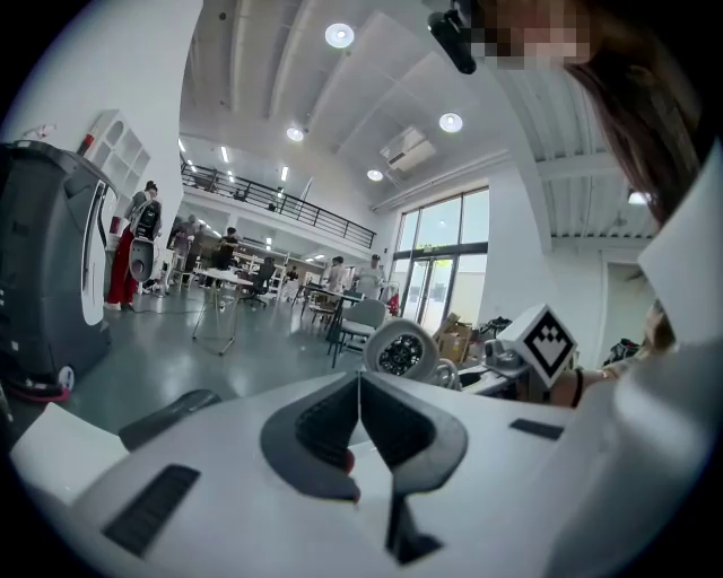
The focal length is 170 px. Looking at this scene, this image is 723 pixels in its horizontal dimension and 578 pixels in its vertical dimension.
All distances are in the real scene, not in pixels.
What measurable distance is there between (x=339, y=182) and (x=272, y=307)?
5040mm

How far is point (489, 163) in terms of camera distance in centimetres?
284.3

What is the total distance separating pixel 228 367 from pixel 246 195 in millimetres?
5442

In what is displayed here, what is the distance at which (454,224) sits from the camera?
4.122 metres

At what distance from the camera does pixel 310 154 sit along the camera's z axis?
16.593ft

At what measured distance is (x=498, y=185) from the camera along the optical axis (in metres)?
2.891

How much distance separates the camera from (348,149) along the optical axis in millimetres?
4747

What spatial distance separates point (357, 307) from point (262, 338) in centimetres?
126.9

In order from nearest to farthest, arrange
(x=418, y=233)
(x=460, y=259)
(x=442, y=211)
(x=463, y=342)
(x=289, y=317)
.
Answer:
(x=463, y=342)
(x=289, y=317)
(x=460, y=259)
(x=442, y=211)
(x=418, y=233)

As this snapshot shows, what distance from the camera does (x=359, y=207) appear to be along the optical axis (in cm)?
632.5

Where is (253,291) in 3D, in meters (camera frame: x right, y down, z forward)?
(-2.365, 0.075, 3.472)

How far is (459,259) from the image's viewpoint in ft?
12.851

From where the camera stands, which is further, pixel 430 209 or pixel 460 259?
pixel 430 209

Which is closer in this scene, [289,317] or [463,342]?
[463,342]

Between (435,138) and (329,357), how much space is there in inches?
209.75

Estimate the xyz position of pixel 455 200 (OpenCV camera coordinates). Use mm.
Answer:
(2751, -2517, 4162)

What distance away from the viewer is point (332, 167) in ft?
18.089

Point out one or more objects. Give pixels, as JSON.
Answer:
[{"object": "hair dryer", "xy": [399, 352]}]
